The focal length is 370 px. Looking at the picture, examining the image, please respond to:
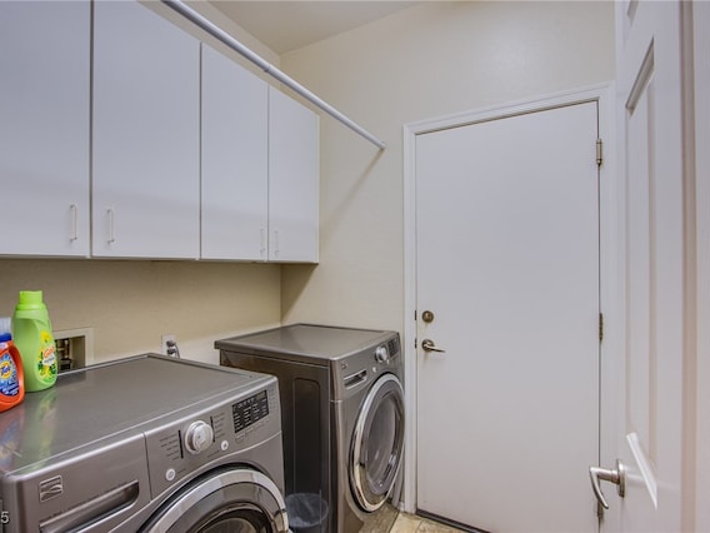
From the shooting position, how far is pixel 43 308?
3.45ft

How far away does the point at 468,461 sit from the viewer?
1970mm

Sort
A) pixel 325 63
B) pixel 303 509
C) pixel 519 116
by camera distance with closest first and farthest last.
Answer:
pixel 303 509
pixel 519 116
pixel 325 63

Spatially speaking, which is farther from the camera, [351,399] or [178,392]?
[351,399]

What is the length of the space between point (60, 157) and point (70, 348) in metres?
0.78

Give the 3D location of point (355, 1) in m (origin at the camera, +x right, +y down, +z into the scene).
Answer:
(0.00, -1.45, 2.04)

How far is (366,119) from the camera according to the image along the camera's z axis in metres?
2.24

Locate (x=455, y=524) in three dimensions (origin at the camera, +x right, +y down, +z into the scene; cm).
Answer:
(52, 135, 197)

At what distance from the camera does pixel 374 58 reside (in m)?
2.21

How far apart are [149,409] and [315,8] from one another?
2155mm

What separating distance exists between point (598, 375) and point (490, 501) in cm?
83

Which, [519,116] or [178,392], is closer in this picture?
[178,392]

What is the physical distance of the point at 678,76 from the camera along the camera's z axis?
1.57 feet

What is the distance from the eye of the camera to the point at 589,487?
171cm

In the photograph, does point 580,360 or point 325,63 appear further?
point 325,63

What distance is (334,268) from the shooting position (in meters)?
2.32

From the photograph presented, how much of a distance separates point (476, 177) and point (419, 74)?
678 mm

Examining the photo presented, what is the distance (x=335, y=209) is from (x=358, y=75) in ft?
2.67

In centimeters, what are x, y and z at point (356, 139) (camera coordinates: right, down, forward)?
(1, -76, 225)

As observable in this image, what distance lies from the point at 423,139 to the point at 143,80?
1.38 m

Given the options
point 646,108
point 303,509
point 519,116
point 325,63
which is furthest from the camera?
point 325,63

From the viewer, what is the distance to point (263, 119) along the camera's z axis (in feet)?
5.96

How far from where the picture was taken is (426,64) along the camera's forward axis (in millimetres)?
2068
